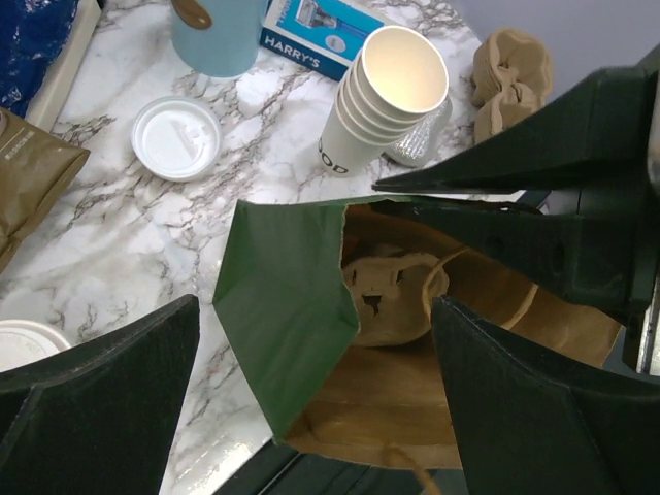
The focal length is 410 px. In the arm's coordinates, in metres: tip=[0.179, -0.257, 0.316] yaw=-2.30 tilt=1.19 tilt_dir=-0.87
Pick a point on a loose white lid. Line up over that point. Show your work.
Loose white lid: pixel (176, 137)
Where the gripper would land: (235, 350)
Gap right in the picture ≈ -0.080 m
Gap up in the picture ≈ 0.223 m
Picture right, in the arm's axes = (cos(yaw), sin(yaw)) = (cos(-2.30), sin(-2.30)) = (-0.666, -0.746)
Picture up, in the arm's axes = (-sin(yaw), cos(yaw)) = (0.746, -0.666)
Move = gap right · picture right + gap up · picture up = -0.080 · (-0.666, -0.746) + 0.223 · (0.746, -0.666) = (0.220, -0.089) m
Target = tip + move = (0.179, -0.257) + (0.220, -0.089) = (0.399, -0.346) m
Distance to move = √(0.220² + (-0.089)²) = 0.237 m
Lined up already (within 0.02 m)? 0.237 ≥ 0.02, so no
